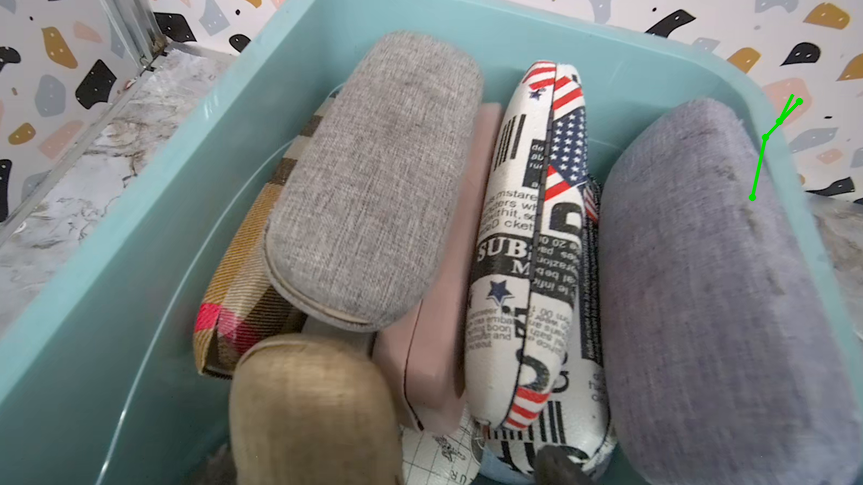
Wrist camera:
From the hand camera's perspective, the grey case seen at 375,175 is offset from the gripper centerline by 2in up.
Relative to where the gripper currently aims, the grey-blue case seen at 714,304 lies 4in right and 1in up.
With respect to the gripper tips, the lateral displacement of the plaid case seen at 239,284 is 2in left.
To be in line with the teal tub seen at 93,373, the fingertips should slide 3in left.
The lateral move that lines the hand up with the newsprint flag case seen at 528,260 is 2in right.
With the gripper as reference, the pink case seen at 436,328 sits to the right.
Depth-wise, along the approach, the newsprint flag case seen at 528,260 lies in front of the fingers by 2in.
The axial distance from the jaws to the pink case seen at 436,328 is 2in.
